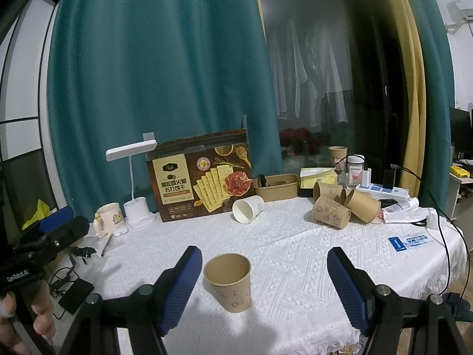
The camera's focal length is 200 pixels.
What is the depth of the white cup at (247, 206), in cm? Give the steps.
Physical size ~ 9.5 cm
Edges: (236, 219), (257, 195)
Apparent size = sqrt((257 - 236)**2 + (219 - 195)**2) = 32 px
Distance from the camera = focal length * physical size / apparent size = 200 * 9.5 / 32 = 59.4 cm
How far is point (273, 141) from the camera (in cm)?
70.5
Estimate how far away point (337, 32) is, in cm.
106.3
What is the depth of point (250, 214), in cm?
58.2
